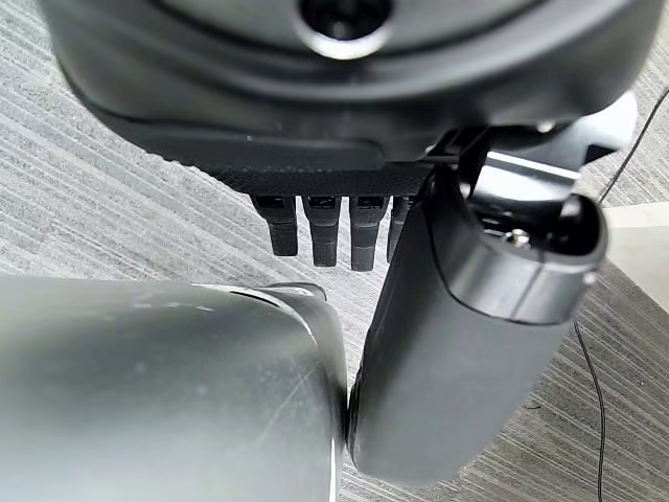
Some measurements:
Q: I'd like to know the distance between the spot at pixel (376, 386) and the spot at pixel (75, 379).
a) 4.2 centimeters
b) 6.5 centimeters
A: b
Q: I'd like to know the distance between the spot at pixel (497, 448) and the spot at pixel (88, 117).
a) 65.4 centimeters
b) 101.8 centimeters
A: b
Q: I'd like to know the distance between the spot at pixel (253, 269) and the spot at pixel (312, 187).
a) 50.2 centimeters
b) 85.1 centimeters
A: a
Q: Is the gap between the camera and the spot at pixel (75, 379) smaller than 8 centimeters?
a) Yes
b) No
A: a
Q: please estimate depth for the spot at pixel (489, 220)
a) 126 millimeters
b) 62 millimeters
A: b
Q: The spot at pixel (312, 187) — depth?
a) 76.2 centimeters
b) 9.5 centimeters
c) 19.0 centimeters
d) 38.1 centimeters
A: b
